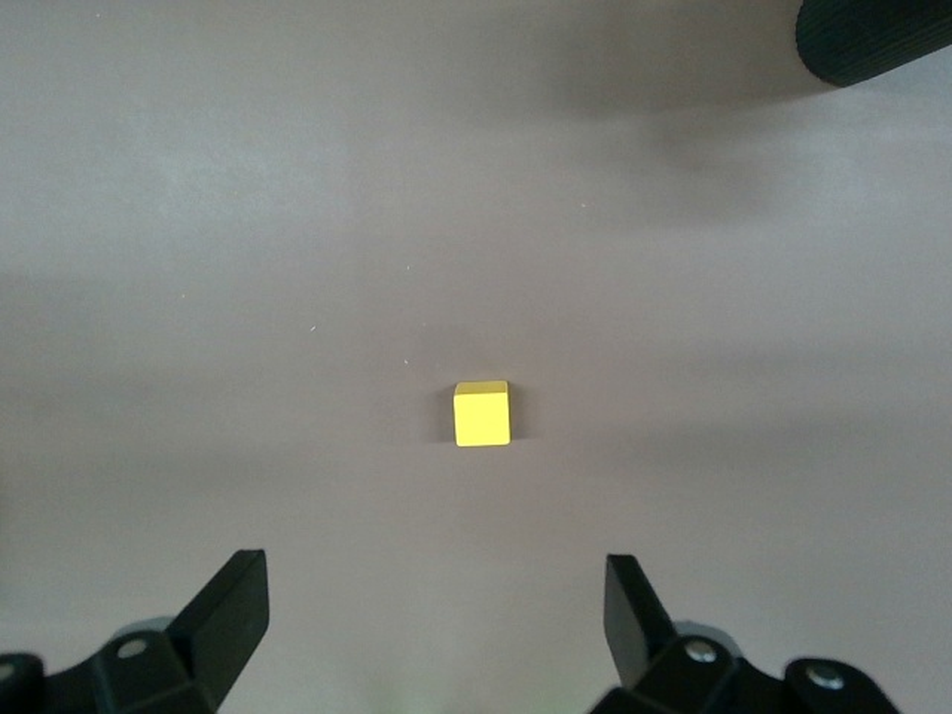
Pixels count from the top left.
how much further does the gripper need to advance to be level with the yellow block Answer: ~0.357 m.
Find the left/right offset of the yellow block relative to the tips of the gripper. Answer: 0.016 m to the right.
